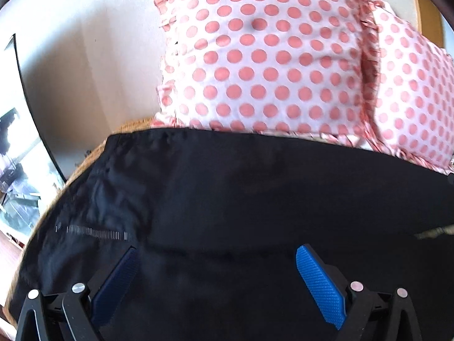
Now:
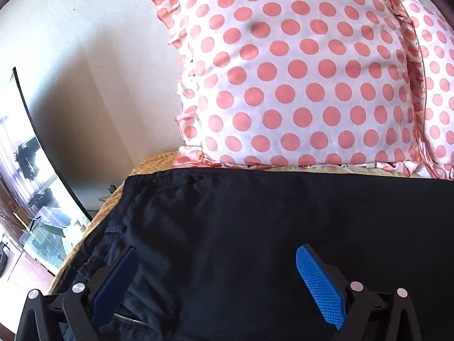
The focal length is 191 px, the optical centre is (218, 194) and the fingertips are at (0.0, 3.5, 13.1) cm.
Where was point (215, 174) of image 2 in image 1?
[185, 131]
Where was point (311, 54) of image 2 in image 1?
[272, 46]
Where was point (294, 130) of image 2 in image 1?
[251, 101]
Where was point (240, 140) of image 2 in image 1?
[207, 107]
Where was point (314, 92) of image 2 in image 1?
[270, 74]
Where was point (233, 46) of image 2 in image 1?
[212, 35]
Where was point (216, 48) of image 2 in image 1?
[198, 35]
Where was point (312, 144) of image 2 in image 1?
[265, 113]
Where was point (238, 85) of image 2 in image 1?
[211, 64]
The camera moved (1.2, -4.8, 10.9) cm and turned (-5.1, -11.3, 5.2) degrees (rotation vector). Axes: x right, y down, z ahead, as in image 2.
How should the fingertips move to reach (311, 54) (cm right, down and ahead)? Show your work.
Same point in image 1: (272, 46)
Lens distortion: too large to triangulate
Depth by eye ≈ 18.2 cm
Right of the camera ≈ 12.5 cm
Down from the camera ≈ -18.8 cm
From the fingertips = (right, down, depth) − fingertips = (12.5, -18.8, 18.2) − (0.0, 3.5, 13.1) = (12.5, -22.3, 5.1) cm
Between the fingers? no
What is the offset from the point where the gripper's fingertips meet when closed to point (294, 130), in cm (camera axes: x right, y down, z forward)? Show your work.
Same point in image 1: (251, 101)
Lens distortion: too large to triangulate
Depth by eye ≈ 24.2 cm
Right of the camera ≈ 10.7 cm
Down from the camera ≈ -9.0 cm
From the fingertips = (right, down, depth) − fingertips = (10.7, -9.0, 24.2) − (0.0, 3.5, 13.1) = (10.7, -12.5, 11.1) cm
Between the fingers? no
